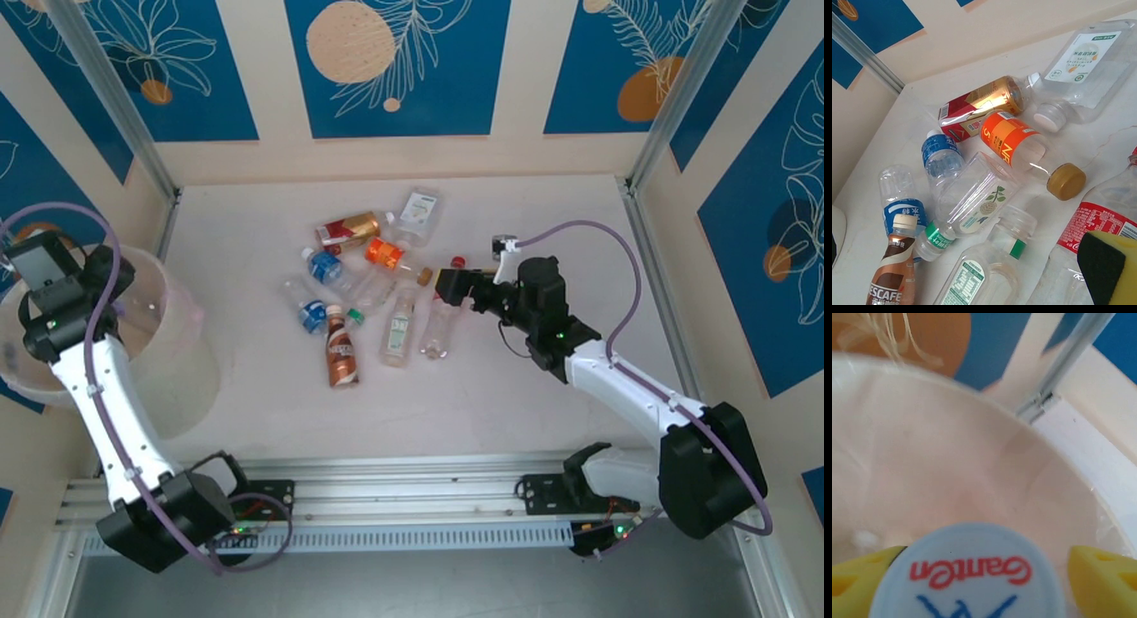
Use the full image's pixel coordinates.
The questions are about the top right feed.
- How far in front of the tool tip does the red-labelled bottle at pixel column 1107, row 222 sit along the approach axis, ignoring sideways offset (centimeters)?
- Estimated 8.4 centimeters.
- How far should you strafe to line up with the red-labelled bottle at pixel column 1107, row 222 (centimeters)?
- Roughly 12.1 centimeters right.
